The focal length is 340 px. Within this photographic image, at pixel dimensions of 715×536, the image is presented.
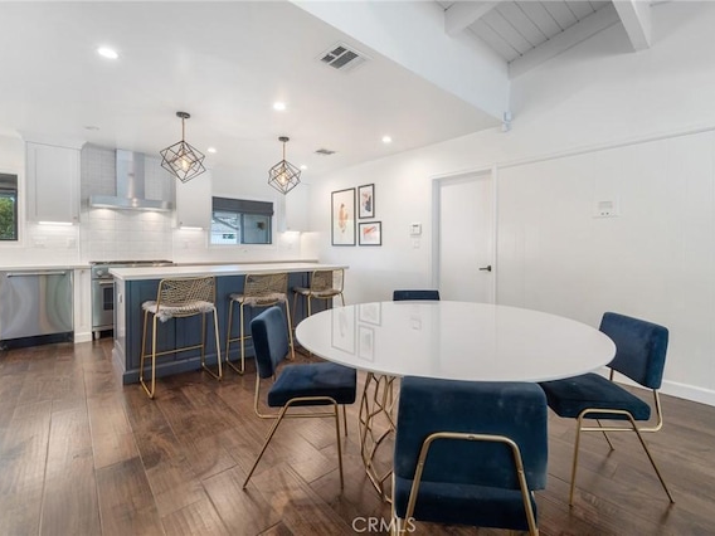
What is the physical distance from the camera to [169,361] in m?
3.22

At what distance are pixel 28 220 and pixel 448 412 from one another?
5350 mm

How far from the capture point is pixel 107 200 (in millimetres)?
4658

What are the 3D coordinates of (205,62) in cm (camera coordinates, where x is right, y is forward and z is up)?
(-107, 250, 146)

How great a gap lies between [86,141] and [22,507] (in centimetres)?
428

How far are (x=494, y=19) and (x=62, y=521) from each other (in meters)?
4.31

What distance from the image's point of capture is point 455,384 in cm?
96

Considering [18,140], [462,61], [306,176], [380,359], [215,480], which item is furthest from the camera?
[306,176]

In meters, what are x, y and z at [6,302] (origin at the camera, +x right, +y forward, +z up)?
(-3.77, 3.92, -0.38)

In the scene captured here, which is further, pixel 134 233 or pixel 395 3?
pixel 134 233

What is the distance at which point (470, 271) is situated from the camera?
4035mm

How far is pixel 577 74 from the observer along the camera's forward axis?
3.05 metres

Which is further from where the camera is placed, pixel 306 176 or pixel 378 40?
pixel 306 176

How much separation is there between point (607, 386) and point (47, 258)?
585cm

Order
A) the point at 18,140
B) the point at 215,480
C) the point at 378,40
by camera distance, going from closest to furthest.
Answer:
1. the point at 215,480
2. the point at 378,40
3. the point at 18,140

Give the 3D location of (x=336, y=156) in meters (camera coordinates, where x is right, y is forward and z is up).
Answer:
(-0.28, 5.01, 1.61)

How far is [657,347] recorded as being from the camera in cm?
151

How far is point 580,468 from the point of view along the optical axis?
1784 mm

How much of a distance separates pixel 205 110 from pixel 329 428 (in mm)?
3035

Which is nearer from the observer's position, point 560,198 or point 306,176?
point 560,198

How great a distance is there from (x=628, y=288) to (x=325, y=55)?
3.04 meters

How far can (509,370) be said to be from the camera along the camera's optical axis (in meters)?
1.10

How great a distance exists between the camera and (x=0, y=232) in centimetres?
424
